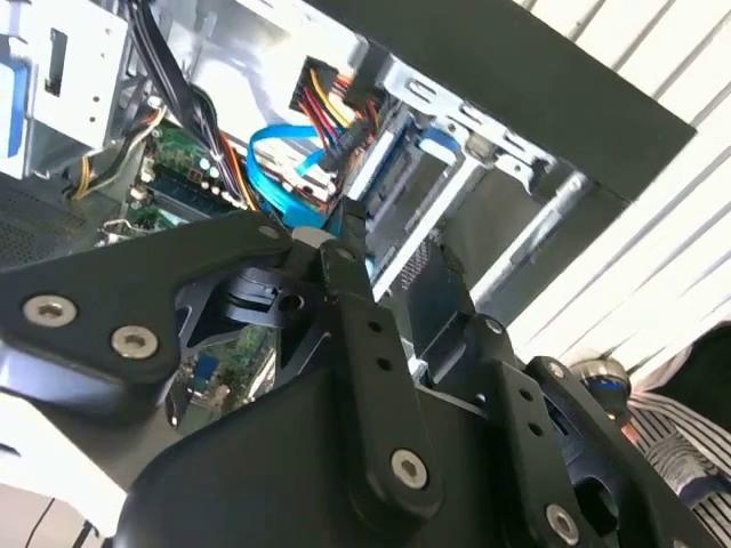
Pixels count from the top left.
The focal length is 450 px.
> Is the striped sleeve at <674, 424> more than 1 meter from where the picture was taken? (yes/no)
no
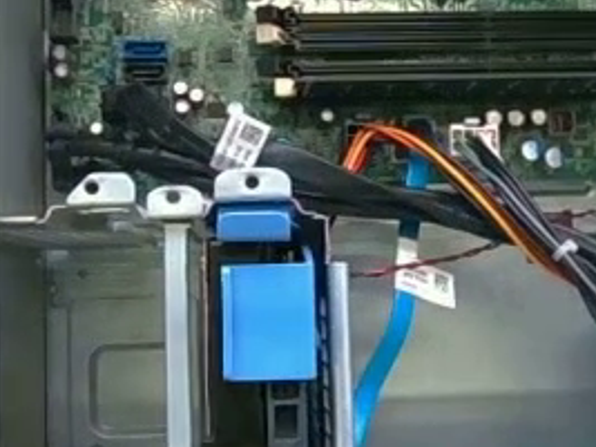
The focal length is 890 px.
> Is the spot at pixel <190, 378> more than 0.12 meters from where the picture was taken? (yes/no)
yes
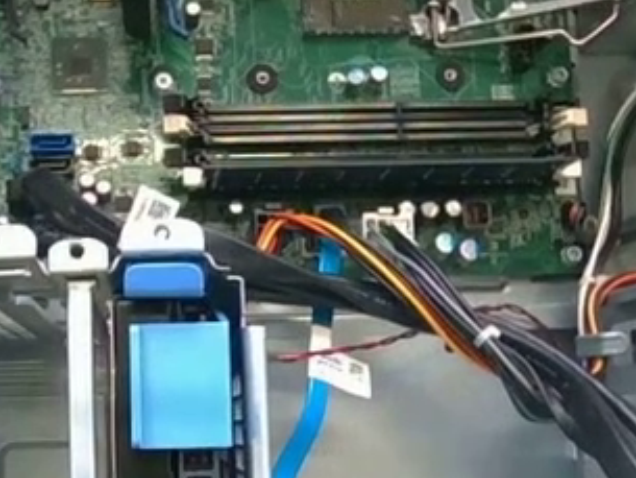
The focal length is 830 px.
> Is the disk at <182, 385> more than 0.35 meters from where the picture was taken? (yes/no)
no
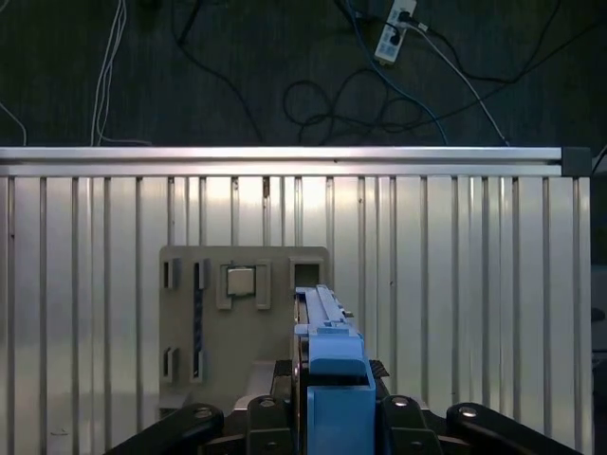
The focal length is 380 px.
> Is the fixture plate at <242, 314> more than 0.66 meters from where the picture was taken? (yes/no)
no
